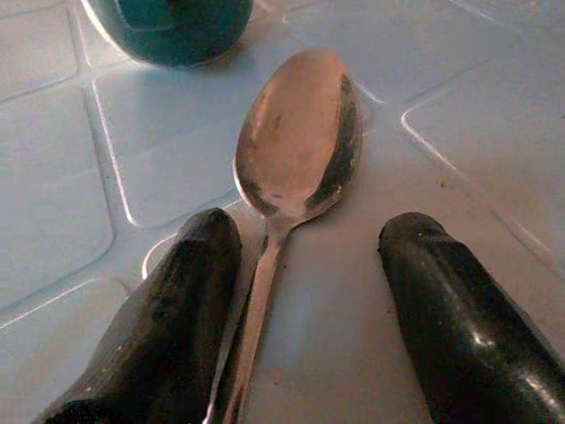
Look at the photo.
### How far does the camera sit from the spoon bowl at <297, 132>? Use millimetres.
Around 125 millimetres.

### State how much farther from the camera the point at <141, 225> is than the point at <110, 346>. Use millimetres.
Around 50 millimetres.

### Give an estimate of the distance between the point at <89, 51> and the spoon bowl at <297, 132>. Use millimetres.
Around 117 millimetres.

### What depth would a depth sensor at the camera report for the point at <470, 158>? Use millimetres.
Around 124 millimetres.

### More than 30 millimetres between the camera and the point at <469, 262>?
Yep.

